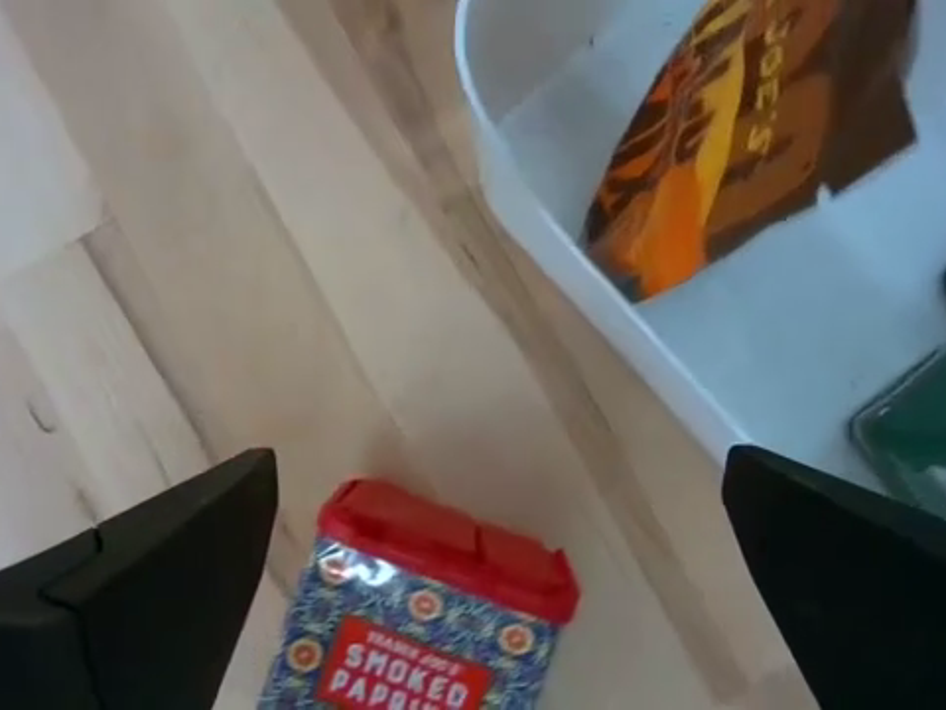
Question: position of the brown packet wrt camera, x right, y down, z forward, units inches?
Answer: (1.9, -1.4, 3.7)

